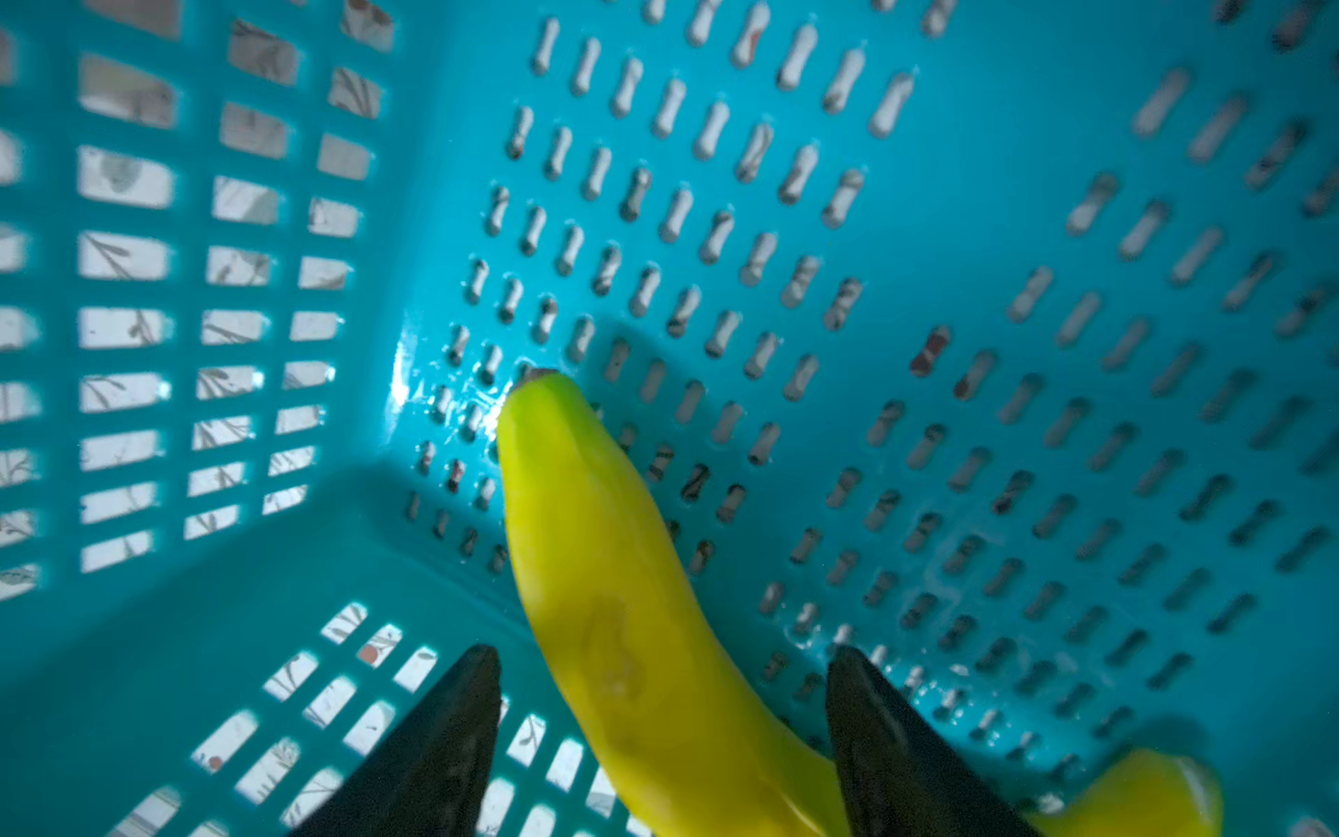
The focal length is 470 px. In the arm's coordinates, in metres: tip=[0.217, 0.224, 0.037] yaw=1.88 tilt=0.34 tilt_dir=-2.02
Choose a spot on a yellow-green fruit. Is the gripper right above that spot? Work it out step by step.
Yellow-green fruit: at (708, 765)
Where the gripper would land: (660, 674)
Error right in the image: about 0.011 m
Error up in the image: about -0.008 m
Image right, in the arm's axes = (cos(yaw), sin(yaw)) = (cos(1.88), sin(1.88)) = (-0.304, 0.953)
Image up, in the arm's axes = (-sin(yaw), cos(yaw)) = (-0.953, -0.304)
Move = error right * image right + error up * image up = 0.011 * (-0.304, 0.953) + (-0.008) * (-0.953, -0.304) = (0.004, 0.013) m
Goal = tip + move = (0.217, 0.224) + (0.004, 0.013) = (0.221, 0.237) m
Distance to move = sqrt(0.004^2 + 0.013^2) = 0.014 m
Lined up (within 0.02 m)? 0.014 < 0.02, so yes
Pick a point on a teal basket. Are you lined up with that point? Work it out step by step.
Teal basket: at (918, 263)
Where the gripper would land: (660, 674)
Error right in the image: about 0.043 m
Error up in the image: about 0.075 m
Image right, in the arm's axes = (cos(yaw), sin(yaw)) = (cos(1.88), sin(1.88)) = (-0.304, 0.953)
Image up, in the arm's axes = (-sin(yaw), cos(yaw)) = (-0.953, -0.304)
Move = error right * image right + error up * image up = 0.043 * (-0.304, 0.953) + 0.075 * (-0.953, -0.304) = (-0.085, 0.018) m
Goal = tip + move = (0.217, 0.224) + (-0.085, 0.018) = (0.132, 0.242) m
Distance to move = sqrt((-0.085)^2 + 0.018^2) = 0.087 m
Lined up (within 0.02 m)? 0.087 >= 0.02, so no
